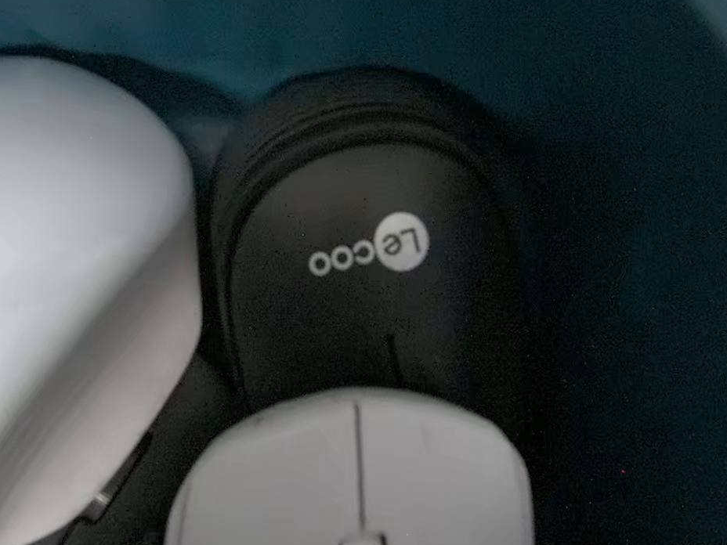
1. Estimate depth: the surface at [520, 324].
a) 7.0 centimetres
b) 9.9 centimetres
b
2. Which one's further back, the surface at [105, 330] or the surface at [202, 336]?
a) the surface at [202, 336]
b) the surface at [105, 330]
a
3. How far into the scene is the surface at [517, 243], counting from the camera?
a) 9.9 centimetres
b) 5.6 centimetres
a
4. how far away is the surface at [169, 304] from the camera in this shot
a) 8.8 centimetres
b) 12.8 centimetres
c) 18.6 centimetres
a
